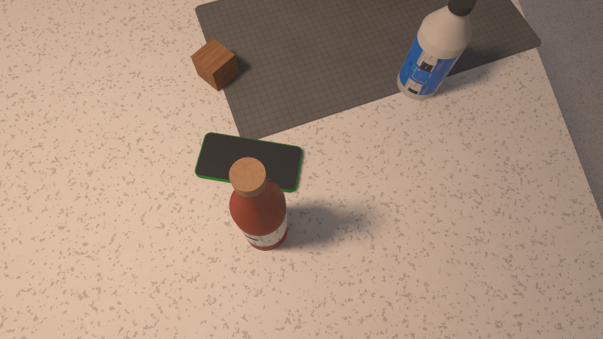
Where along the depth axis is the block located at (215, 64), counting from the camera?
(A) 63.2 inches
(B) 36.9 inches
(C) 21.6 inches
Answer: (C) 21.6 inches
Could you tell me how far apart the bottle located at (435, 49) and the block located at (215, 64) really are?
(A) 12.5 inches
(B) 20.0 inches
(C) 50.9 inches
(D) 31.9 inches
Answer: (A) 12.5 inches
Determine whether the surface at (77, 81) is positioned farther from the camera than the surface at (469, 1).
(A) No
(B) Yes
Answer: (B) Yes
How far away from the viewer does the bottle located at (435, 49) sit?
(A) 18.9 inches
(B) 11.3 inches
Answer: (A) 18.9 inches
